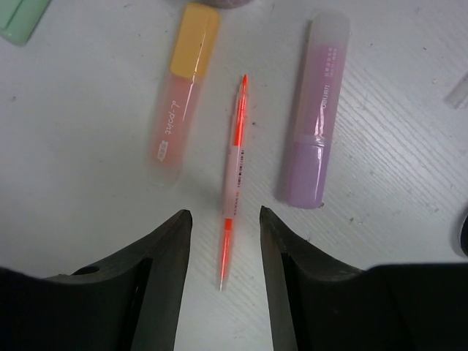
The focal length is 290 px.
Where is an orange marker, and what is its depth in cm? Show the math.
Location: (232, 180)
Opposite edges: (222, 288), (243, 76)
Size in the image = √((243 - 222)² + (288 - 76)²) = 213 px
True size ≈ 14.7 cm
Depth = focal length · true size / size in the image = 290 · 14.7 / 213 = 20.0 cm
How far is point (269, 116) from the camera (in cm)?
18.9
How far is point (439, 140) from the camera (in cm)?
18.7
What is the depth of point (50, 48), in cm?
18.7
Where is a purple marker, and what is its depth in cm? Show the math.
Location: (329, 36)
Opposite edges: (298, 106), (336, 112)
Size in the image = √((336 - 298)² + (112 - 106)²) = 38 px
True size ≈ 2.3 cm
Depth = focal length · true size / size in the image = 290 · 2.3 / 38 = 17.6 cm
